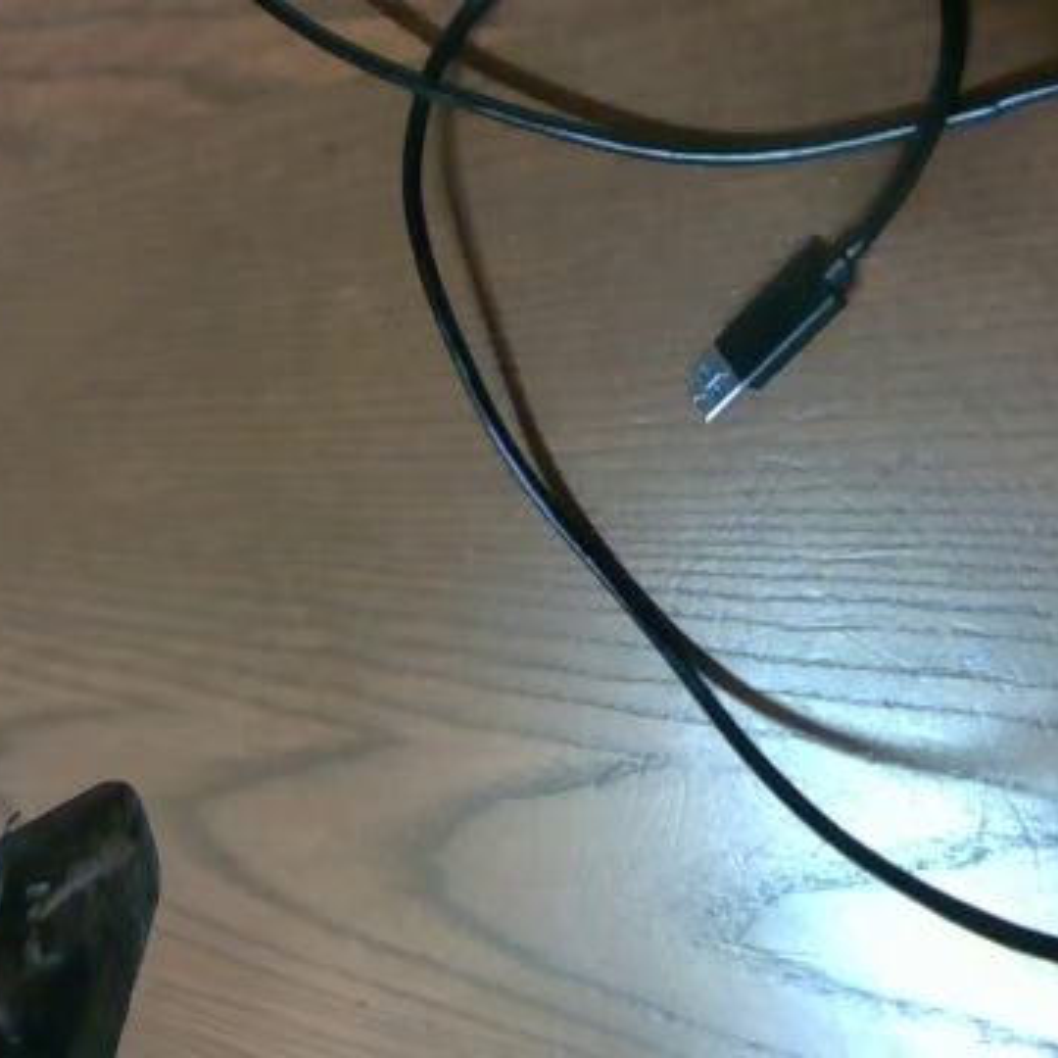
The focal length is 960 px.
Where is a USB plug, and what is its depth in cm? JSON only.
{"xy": [794, 307], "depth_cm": 20.1}
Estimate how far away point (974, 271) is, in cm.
19.1
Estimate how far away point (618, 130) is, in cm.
21.5
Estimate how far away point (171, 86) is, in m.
0.26
